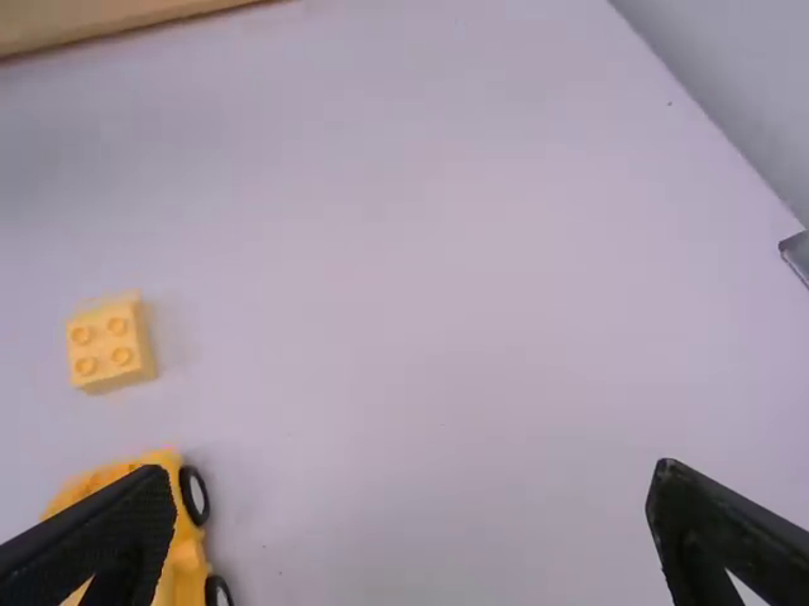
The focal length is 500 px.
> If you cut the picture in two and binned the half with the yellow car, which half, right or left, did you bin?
left
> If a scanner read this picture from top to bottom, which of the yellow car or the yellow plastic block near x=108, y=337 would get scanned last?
the yellow car
